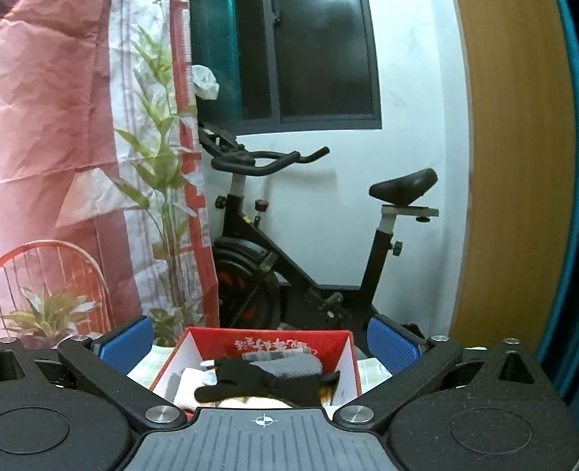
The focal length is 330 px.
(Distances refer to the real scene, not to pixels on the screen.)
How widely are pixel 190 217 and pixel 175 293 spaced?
0.859 feet

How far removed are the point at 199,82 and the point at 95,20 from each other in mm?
867

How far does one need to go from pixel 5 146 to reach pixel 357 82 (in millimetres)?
1360

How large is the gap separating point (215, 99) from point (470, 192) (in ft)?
4.416

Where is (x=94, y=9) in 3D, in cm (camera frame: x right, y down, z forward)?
(-49.0, -59.8, 59.8)

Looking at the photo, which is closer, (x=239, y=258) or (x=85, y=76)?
(x=85, y=76)

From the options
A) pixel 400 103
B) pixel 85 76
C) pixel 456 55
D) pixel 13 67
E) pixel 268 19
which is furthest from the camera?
pixel 268 19

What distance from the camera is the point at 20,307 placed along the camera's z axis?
51.7 centimetres

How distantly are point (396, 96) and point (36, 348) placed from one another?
1456 millimetres

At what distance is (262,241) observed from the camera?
4.178ft

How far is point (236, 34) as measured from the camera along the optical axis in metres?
1.497

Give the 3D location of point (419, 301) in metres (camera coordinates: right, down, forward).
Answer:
(0.601, 0.298, 1.417)

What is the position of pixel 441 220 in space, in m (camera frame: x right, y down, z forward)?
(0.641, -0.062, 1.291)

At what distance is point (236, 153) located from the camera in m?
1.172

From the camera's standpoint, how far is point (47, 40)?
50.0cm

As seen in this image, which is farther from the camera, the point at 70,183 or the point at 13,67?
the point at 70,183

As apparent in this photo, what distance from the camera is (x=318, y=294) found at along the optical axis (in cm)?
105.6

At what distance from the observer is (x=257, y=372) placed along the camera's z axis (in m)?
0.463

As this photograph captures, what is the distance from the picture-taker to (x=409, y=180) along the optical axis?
3.192 ft

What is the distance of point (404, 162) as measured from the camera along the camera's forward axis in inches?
50.52

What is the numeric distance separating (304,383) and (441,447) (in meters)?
0.463

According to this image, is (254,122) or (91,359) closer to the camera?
(91,359)

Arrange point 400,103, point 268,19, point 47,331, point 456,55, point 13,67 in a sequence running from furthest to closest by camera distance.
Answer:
point 268,19
point 400,103
point 456,55
point 47,331
point 13,67
